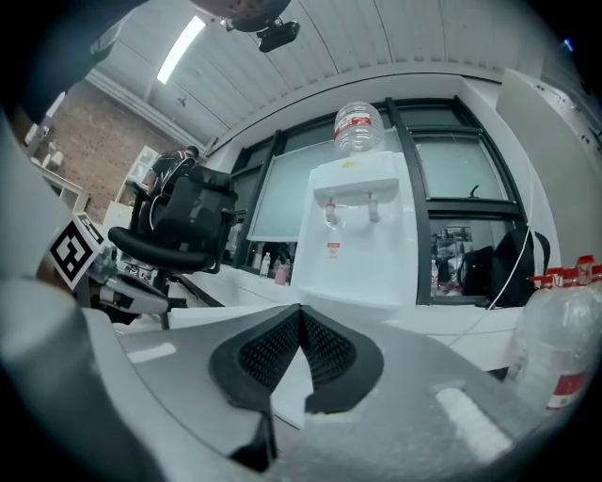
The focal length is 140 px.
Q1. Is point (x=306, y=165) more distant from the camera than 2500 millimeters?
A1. no

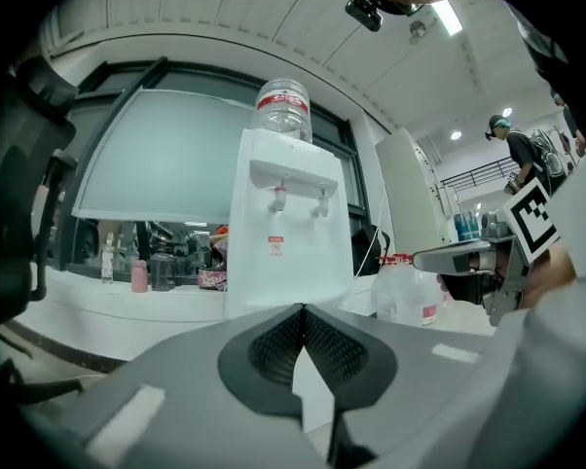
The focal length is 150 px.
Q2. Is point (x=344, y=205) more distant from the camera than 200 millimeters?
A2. yes

